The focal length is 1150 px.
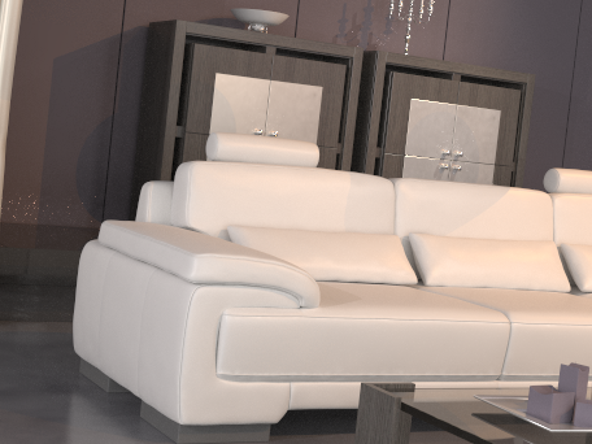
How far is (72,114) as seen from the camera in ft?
18.8

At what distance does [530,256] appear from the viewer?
14.1ft

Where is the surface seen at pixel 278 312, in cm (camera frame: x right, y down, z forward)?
(-5, 25, 319)

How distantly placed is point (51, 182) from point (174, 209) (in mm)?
2063

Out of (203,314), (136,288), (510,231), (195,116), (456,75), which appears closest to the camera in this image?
(203,314)

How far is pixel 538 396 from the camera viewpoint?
2687mm

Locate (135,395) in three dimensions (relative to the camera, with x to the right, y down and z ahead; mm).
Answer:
(-471, 508, 3377)

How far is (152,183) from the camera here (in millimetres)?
3866

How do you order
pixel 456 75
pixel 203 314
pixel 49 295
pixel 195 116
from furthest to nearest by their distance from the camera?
1. pixel 456 75
2. pixel 195 116
3. pixel 49 295
4. pixel 203 314

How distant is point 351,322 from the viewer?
3.29m

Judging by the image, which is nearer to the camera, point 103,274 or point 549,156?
point 103,274

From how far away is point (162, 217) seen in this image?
12.6 feet

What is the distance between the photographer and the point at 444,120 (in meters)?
6.32

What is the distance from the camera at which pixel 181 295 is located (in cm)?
311

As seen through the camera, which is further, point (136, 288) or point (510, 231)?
point (510, 231)

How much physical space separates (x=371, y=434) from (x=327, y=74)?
339cm

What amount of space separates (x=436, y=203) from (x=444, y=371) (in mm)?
905

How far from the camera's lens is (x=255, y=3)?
6.14m

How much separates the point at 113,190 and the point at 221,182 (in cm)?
218

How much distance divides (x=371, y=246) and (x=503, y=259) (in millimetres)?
570

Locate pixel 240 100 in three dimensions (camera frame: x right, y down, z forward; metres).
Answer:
(-0.28, -0.61, 5.71)

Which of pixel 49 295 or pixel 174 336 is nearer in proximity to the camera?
pixel 174 336

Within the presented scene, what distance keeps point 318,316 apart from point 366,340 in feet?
0.59
